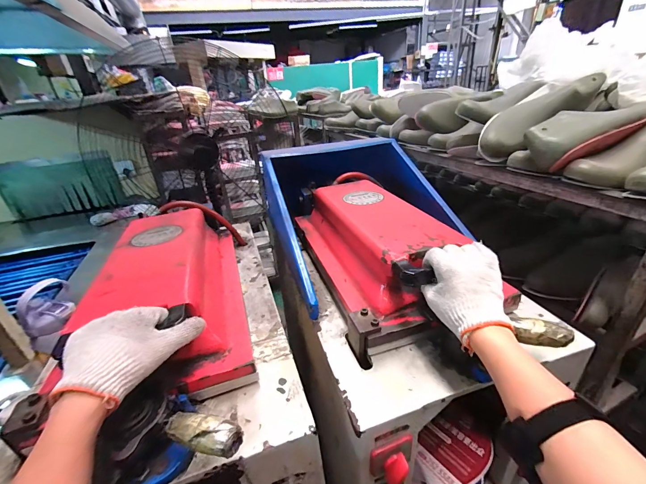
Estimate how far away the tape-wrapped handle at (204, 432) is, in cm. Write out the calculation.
Edges: (166, 424), (241, 443)
Physical size ≈ 8.4 cm
Apparent size = √((241 - 166)² + (443 - 424)²) = 77 px
Focal length ≈ 300 px
Depth = focal length × physical size / apparent size = 300 × 8.4 / 77 = 32.7 cm
